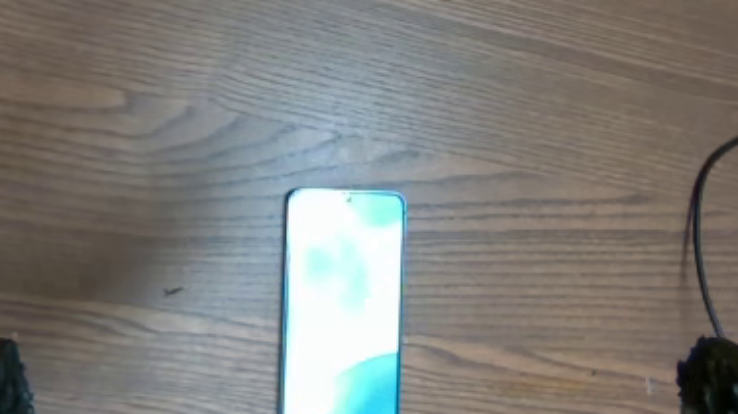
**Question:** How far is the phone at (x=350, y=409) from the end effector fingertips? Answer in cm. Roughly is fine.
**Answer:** From the fingertips, the distance to the phone at (x=350, y=409) comes to 32 cm.

